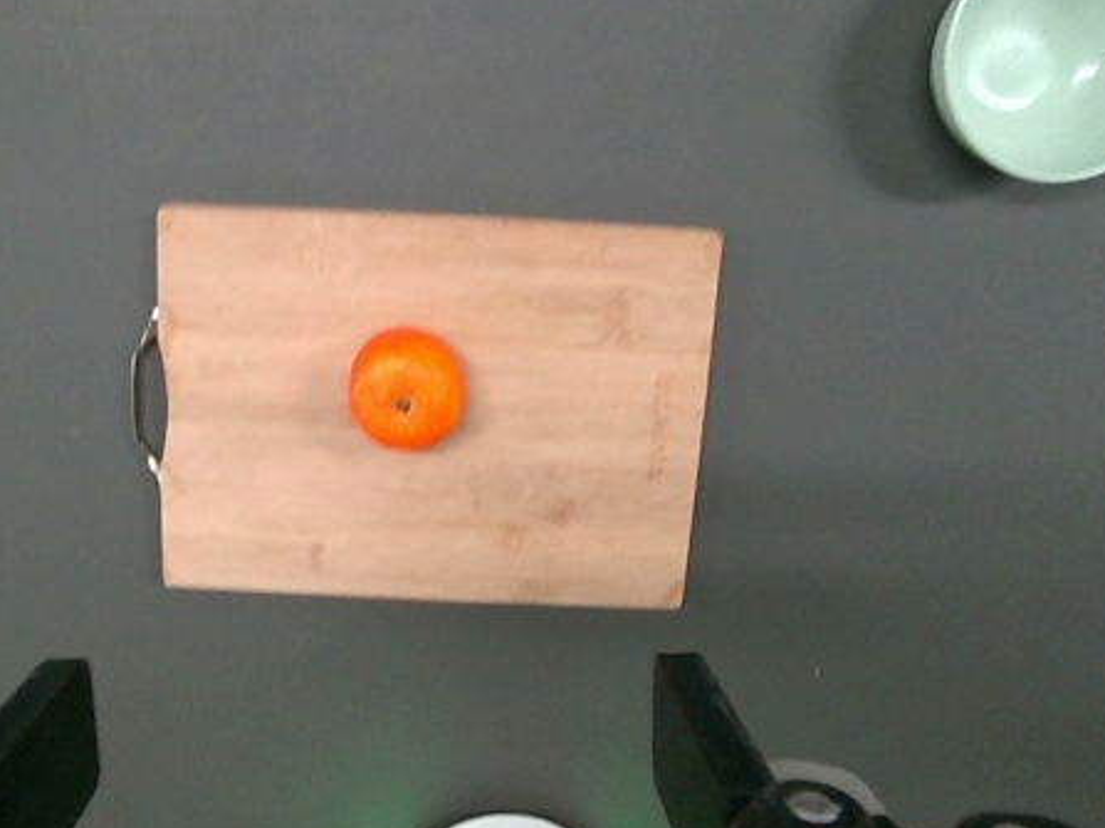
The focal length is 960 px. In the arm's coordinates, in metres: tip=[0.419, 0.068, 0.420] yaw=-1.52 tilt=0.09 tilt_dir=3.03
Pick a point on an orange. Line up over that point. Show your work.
Orange: at (406, 381)
Spot straight below the gripper: (429, 346)
Gap right in the image ≈ -0.012 m
Gap up in the image ≈ -0.016 m
Image right, in the arm's axes = (cos(yaw), sin(yaw)) = (cos(-1.52), sin(-1.52)) = (0.051, -0.999)
Image up, in the arm's axes = (-sin(yaw), cos(yaw)) = (0.999, 0.051)
Move = gap right * image right + gap up * image up = -0.012 * (0.051, -0.999) + (-0.016) * (0.999, 0.051) = (-0.017, 0.011) m
Goal = tip + move = (0.419, 0.068) + (-0.017, 0.011) = (0.402, 0.079) m
Distance to move = sqrt((-0.017)^2 + 0.011^2) = 0.02025 m
Lined up to begin with (within 0.02 m)? 0.02025 >= 0.02, so no
